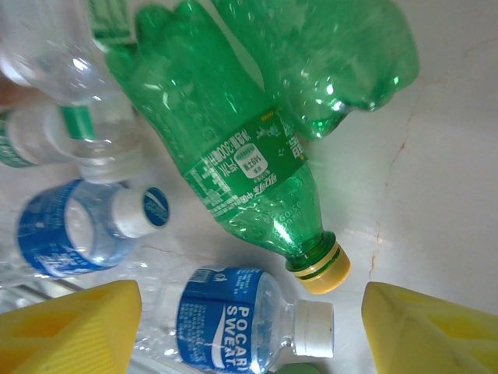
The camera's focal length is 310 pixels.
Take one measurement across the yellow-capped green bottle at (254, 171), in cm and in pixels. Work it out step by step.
Actual span ≈ 16.2 cm
Edge pixels: (137, 16), (339, 283)
Span in the image = √((339 - 137)² + (283 - 16)²) = 335 px
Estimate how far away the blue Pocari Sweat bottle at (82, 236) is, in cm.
19.5
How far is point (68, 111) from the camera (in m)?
0.170
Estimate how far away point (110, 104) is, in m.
0.169
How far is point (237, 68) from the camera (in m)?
0.137
